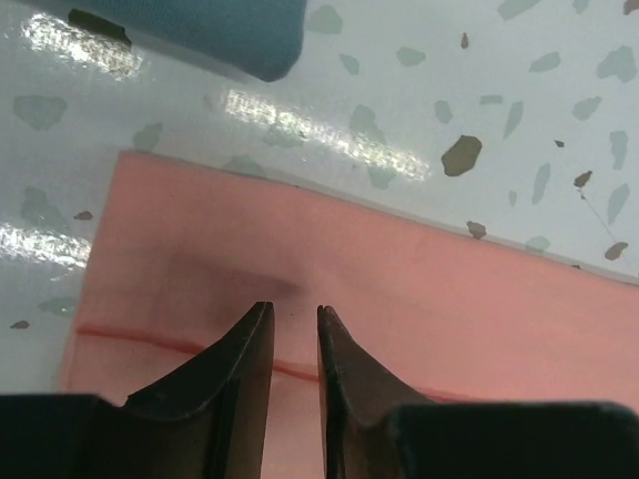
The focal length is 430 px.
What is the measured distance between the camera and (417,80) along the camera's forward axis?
0.157m

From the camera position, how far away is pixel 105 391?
0.155 meters

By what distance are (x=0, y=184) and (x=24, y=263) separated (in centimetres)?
2.5

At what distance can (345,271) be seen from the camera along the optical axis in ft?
0.563

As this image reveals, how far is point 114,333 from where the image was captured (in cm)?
15.0

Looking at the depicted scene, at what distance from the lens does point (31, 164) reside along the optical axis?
127 millimetres

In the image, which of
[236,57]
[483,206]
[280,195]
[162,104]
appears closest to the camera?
[236,57]

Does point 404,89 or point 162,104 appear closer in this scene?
point 162,104

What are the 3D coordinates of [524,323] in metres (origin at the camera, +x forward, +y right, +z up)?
(0.207, 0.099, -0.040)

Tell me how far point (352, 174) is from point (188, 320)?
3.17 inches

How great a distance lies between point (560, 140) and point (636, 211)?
6.6cm

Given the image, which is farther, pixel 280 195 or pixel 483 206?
pixel 483 206

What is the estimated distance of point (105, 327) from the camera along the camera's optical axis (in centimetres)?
14.9

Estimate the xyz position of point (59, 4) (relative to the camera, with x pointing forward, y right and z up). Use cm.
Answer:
(11.8, -7.2, 6.5)

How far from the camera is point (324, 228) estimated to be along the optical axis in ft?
0.536

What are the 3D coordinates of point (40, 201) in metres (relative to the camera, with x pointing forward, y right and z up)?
(0.130, -0.085, 0.012)

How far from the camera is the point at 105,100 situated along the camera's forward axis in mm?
128

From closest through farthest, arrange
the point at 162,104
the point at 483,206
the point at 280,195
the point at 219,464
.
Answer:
the point at 219,464
the point at 162,104
the point at 280,195
the point at 483,206

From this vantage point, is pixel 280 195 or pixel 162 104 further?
pixel 280 195

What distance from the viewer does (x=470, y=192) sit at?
0.582 feet

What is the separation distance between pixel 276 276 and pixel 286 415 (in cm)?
6.8

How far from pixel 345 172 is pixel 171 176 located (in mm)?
60

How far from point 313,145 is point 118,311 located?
89mm
